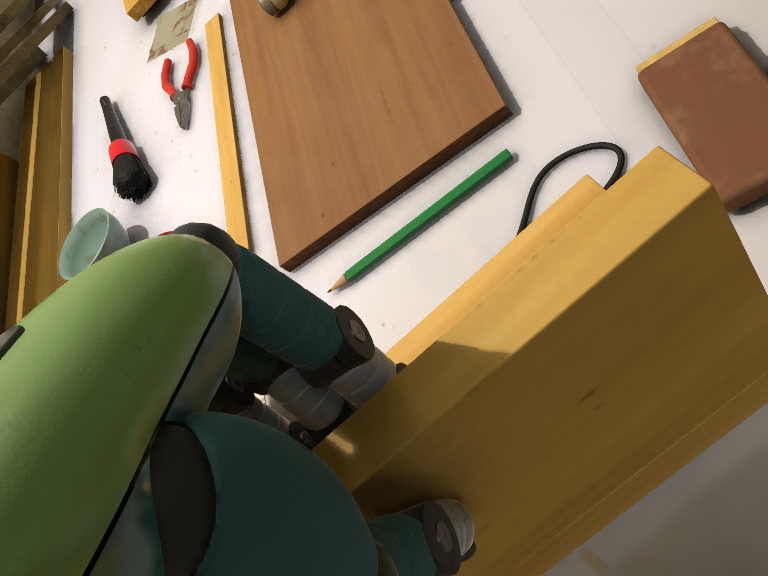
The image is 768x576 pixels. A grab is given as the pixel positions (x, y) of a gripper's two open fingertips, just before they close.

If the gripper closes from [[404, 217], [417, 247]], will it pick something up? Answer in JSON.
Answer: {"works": true}

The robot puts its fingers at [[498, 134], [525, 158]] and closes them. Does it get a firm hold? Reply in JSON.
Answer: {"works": false, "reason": "slips"}

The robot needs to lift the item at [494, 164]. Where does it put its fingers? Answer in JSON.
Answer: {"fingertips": [[411, 212], [425, 242]]}

